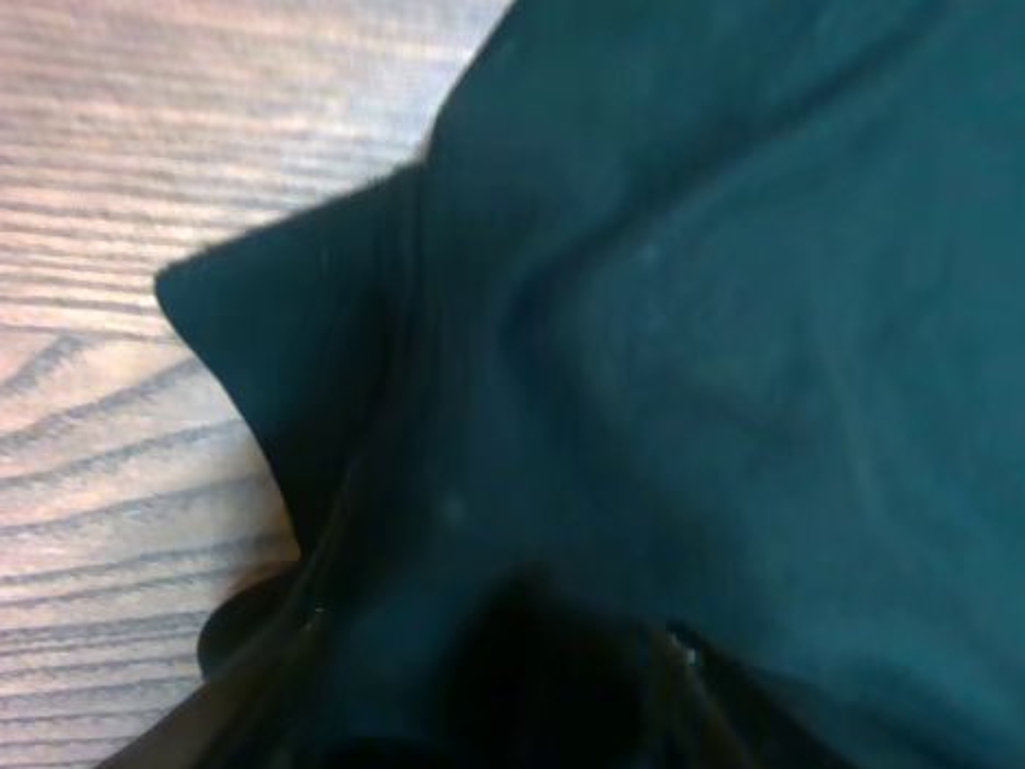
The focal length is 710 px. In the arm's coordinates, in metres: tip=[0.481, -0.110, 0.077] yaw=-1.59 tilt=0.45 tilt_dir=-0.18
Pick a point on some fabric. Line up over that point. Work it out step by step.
Fabric: pixel (726, 349)
Spot straight below the gripper: (465, 533)
Offset right in the picture ≈ 0.063 m
Offset up in the picture ≈ 0.044 m
Picture right, in the arm's axes = (cos(yaw), sin(yaw)) = (cos(-1.59), sin(-1.59)) = (-0.019, -1.000)
Picture up, in the arm's axes = (-sin(yaw), cos(yaw)) = (1.000, -0.019)
Move = offset right * picture right + offset up * picture up = 0.063 * (-0.019, -1.000) + 0.044 * (1.000, -0.019) = (0.043, -0.064) m
Target = tip + move = (0.481, -0.110) + (0.043, -0.064) = (0.524, -0.174) m
Length of the move = sqrt(0.043^2 + (-0.064)^2) = 0.077 m
Already lined up (within 0.02 m)? 0.077 >= 0.02, so no
